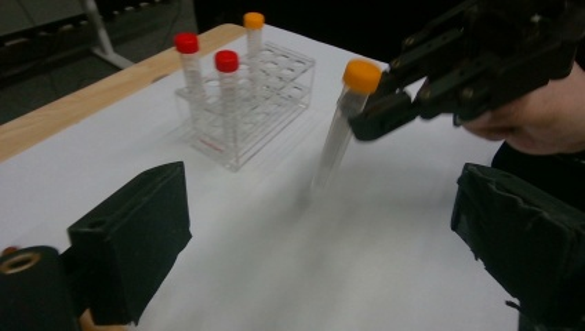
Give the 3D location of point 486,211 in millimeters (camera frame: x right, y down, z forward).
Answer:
(50, 12, 77)

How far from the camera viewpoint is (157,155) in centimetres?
34.2

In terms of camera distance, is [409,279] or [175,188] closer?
[175,188]

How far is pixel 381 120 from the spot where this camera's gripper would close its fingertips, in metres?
0.091

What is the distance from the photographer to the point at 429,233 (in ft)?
0.965

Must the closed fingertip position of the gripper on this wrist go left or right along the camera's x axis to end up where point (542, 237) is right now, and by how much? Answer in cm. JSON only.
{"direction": "right", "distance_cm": 4.2}

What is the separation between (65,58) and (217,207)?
6.108 feet

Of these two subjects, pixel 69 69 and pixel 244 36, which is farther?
pixel 69 69

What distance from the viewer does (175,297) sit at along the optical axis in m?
0.237

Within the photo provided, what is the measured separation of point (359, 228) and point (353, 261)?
0.036m

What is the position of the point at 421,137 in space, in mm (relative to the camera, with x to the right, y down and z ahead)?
(171, -38, 396)

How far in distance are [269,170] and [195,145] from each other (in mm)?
96

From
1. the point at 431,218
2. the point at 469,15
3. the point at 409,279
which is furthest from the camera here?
the point at 431,218

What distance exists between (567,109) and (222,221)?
10.90 inches

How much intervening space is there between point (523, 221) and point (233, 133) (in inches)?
10.15

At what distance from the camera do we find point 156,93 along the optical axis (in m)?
0.424

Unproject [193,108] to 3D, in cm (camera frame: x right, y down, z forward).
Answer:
(-10.4, -6.1, 31.4)

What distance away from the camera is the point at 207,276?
0.822 feet

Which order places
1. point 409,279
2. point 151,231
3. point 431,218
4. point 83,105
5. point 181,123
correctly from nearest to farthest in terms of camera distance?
point 151,231 < point 409,279 < point 431,218 < point 181,123 < point 83,105

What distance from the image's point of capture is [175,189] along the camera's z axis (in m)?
0.086

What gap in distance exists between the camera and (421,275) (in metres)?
0.264

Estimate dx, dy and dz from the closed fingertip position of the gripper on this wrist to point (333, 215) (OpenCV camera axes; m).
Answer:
(0.031, 0.043, 0.188)

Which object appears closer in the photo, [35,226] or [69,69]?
[35,226]

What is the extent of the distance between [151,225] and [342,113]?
143mm

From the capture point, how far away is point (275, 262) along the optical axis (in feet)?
0.863

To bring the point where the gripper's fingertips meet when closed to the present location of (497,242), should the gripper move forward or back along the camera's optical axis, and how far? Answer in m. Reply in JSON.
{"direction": "back", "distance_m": 0.040}

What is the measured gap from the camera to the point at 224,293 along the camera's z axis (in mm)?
242
